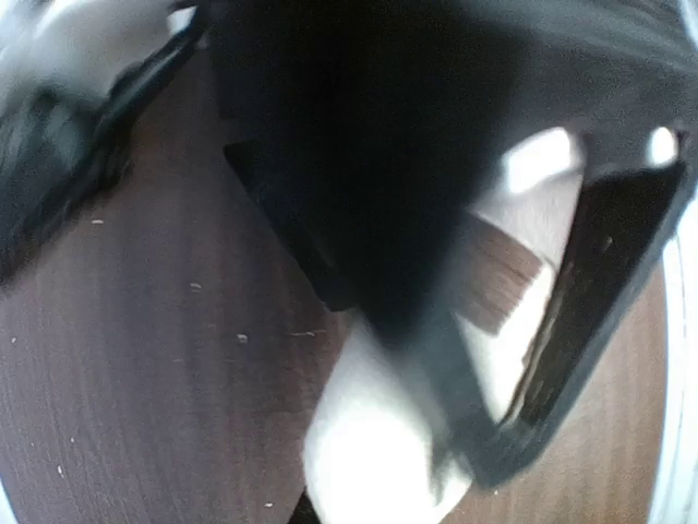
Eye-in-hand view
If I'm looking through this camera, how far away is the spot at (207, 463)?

About 226mm

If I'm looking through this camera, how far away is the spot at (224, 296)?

About 229mm

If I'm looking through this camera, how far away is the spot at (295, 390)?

About 221mm

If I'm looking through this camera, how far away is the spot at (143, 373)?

About 234mm

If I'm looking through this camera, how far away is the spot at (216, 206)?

About 232mm

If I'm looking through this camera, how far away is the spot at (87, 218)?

About 247mm

